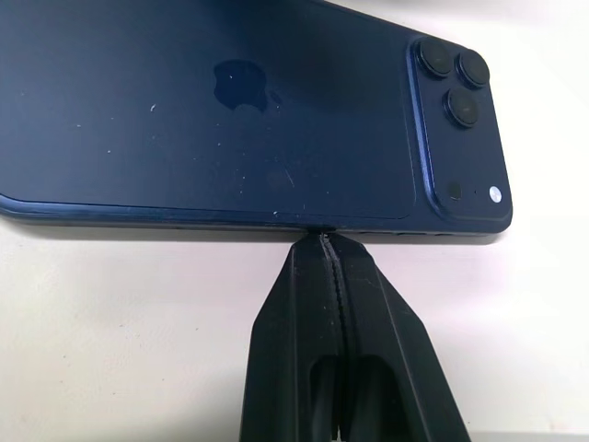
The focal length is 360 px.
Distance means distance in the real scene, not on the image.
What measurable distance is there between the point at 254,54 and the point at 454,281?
9.7 centimetres

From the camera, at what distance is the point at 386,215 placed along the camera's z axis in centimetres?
10.4

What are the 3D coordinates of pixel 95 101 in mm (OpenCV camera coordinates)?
(-44, -27, 82)

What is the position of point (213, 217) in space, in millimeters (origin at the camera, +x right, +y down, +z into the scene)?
(-18, -1, 85)

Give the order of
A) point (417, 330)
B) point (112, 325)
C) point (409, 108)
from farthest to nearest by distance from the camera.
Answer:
point (409, 108)
point (112, 325)
point (417, 330)

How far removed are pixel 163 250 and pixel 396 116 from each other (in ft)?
0.265

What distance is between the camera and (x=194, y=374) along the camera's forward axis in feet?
0.291

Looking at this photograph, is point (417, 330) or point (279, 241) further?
point (279, 241)

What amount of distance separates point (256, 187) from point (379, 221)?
1.46 inches

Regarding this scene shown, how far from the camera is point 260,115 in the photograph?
0.311ft

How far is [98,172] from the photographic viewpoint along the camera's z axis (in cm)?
7.9

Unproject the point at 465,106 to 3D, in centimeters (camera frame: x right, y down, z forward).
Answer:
(6.2, -4.0, 12.7)

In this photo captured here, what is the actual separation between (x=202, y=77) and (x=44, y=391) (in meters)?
0.081

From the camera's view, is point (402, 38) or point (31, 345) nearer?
point (31, 345)

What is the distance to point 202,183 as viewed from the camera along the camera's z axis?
0.085 metres

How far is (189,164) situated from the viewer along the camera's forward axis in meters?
0.085

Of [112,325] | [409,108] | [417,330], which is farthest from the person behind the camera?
[409,108]

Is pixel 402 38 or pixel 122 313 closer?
pixel 122 313

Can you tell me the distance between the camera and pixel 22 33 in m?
0.081

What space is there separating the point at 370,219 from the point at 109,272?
0.068 meters

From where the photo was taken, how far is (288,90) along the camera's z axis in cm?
10.0

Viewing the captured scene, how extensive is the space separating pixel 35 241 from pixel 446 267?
11.9cm

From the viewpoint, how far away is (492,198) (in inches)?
4.85
